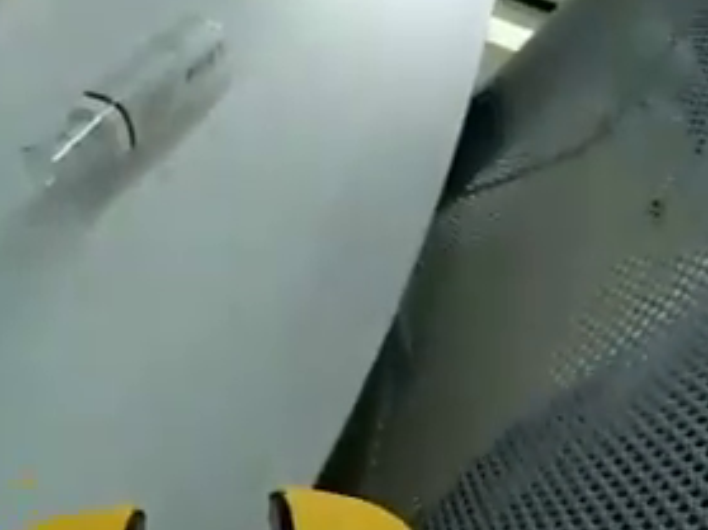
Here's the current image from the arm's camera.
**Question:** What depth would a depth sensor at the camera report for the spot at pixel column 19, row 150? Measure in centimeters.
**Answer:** 21.9

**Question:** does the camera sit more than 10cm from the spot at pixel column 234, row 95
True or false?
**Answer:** true

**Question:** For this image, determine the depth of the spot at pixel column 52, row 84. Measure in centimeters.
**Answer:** 25.2

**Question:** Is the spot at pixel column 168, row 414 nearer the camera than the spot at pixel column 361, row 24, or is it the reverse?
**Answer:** spot at pixel column 168, row 414

